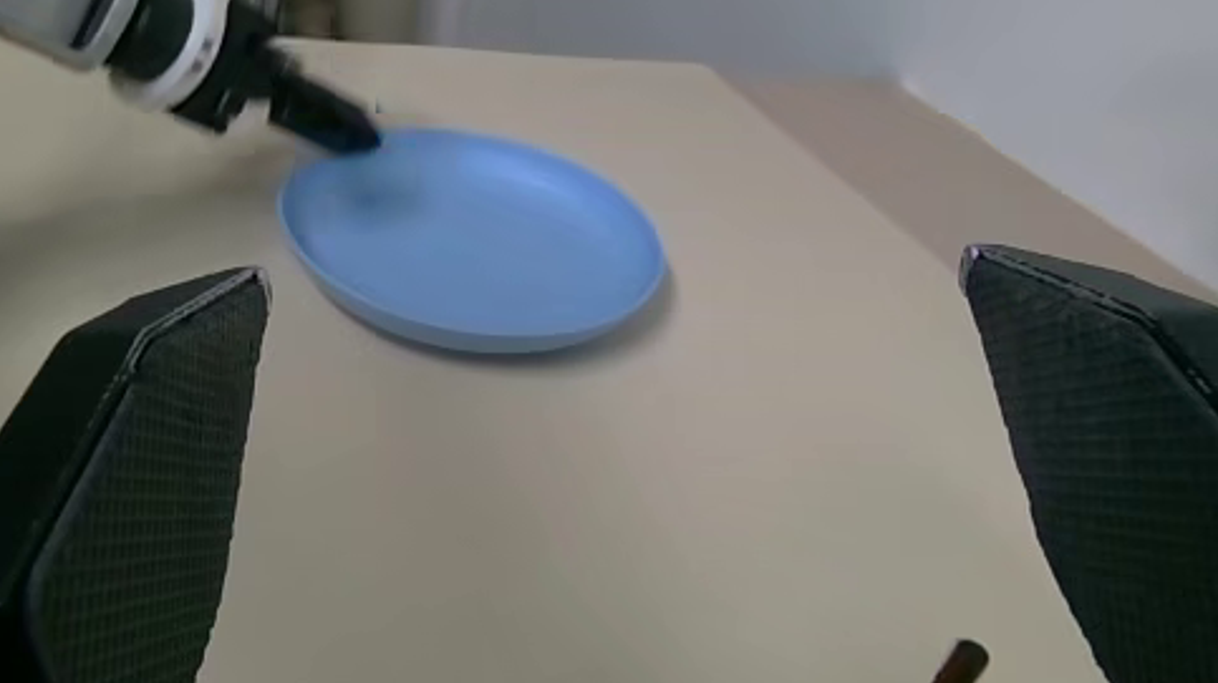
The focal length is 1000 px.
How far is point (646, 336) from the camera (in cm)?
47.2
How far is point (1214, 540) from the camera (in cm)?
6.6
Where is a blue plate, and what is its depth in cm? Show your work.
Pixel: (462, 240)
Opposite edges: (280, 212), (661, 275)
Span in pixels = sqrt((661 - 280)**2 + (275 - 212)**2) = 386 px
Actual span ~ 18.5 cm
Distance = focal length * actual span / span in pixels = 1000 * 18.5 / 386 = 47.9 cm
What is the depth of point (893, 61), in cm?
86.8
